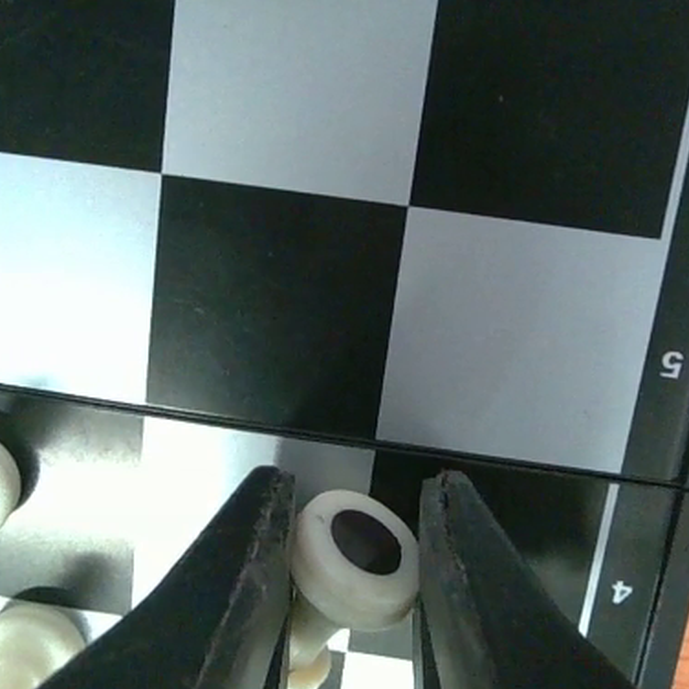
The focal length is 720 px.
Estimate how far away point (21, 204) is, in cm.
9.3
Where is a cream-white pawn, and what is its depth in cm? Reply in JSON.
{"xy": [356, 552], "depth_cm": 8.5}
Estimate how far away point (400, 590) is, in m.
0.082
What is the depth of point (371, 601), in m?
0.081
